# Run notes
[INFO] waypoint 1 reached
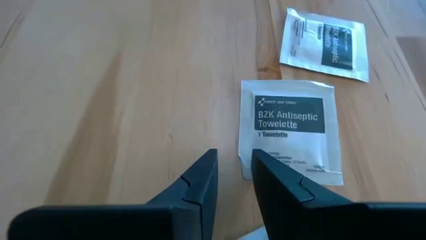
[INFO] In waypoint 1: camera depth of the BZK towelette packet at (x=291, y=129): 112 mm
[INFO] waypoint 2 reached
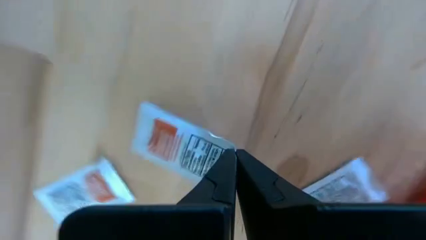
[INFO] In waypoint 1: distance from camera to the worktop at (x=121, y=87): 119 mm
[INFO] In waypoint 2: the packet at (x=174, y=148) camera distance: 139 mm
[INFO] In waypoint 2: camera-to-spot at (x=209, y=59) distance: 126 mm
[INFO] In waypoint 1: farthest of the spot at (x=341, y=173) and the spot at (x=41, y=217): the spot at (x=341, y=173)
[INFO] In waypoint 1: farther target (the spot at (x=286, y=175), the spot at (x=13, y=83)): the spot at (x=13, y=83)
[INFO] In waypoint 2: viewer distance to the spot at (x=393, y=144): 122 mm
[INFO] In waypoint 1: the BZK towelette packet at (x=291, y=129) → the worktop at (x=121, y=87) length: 95 mm
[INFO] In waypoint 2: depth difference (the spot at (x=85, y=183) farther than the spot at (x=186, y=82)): 22 mm
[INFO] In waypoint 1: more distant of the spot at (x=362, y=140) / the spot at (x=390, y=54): the spot at (x=390, y=54)
